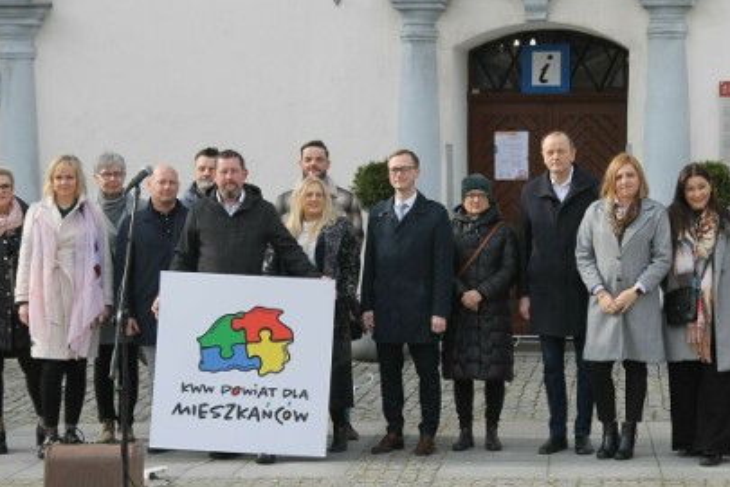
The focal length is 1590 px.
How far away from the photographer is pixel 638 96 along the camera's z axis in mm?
14471

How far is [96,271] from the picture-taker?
31.9 feet

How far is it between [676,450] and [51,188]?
13.3 ft

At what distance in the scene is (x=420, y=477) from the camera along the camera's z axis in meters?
8.88

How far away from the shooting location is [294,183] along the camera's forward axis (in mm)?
14872

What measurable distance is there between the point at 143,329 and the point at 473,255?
2138 mm

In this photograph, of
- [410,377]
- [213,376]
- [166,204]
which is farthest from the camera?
[410,377]

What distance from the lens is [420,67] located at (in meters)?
14.7

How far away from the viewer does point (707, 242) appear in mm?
9113

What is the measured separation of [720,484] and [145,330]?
12.2ft

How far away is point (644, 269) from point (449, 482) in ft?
5.52

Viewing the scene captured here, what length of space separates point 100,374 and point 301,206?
173 cm

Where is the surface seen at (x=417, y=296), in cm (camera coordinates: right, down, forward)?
(31, 32, 953)

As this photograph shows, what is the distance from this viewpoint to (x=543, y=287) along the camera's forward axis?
9583 mm

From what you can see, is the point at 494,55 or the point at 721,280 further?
the point at 494,55

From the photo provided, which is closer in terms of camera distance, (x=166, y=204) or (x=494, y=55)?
(x=166, y=204)

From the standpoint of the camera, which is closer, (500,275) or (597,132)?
(500,275)

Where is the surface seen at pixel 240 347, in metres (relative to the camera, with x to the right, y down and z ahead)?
(-0.66, 0.55, 8.54)

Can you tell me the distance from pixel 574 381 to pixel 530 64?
3.51 metres

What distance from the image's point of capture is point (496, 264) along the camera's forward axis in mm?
9644

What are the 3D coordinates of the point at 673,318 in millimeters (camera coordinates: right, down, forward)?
(1787, 434, 9156)

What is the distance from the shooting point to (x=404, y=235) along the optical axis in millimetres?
9563

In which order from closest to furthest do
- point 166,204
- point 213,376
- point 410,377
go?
point 213,376 → point 166,204 → point 410,377
